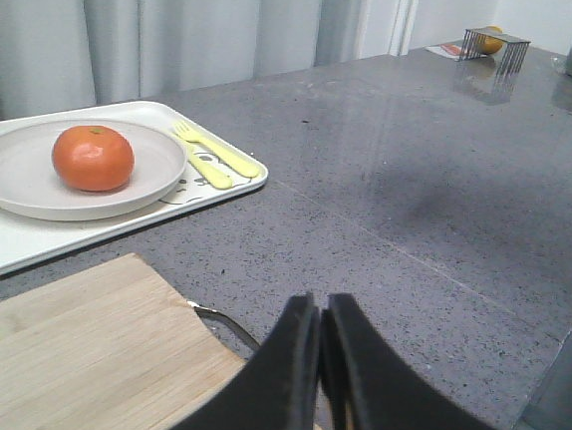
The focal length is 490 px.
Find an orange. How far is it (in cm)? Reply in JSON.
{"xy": [92, 156], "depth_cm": 45.6}
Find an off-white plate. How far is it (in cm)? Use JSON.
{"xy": [32, 190], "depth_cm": 48.1}
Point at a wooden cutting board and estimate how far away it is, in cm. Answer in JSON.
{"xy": [110, 359], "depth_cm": 31.1}
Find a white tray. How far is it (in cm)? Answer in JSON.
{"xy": [30, 240], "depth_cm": 41.5}
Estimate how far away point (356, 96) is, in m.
0.885
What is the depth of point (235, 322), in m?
0.364
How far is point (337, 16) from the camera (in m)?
1.029
